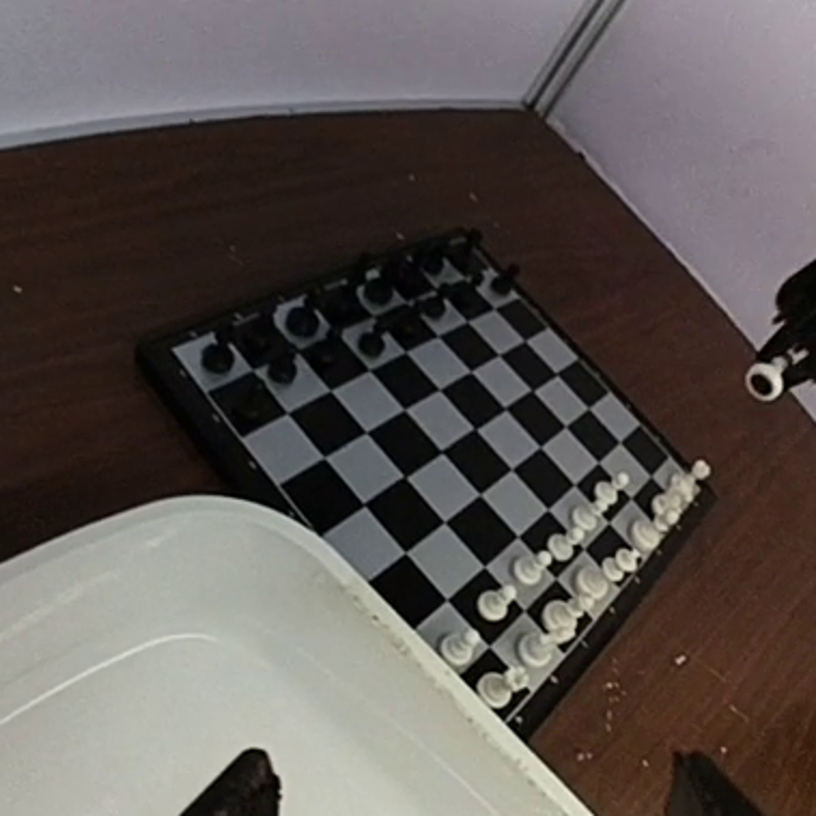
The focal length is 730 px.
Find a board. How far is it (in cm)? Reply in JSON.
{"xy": [440, 453], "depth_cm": 40.8}
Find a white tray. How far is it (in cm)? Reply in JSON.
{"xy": [5, 748], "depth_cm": 22.8}
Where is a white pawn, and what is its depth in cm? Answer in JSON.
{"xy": [494, 603], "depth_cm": 35.5}
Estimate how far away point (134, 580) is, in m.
0.25
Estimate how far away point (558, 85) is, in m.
0.81
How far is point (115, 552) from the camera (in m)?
0.23
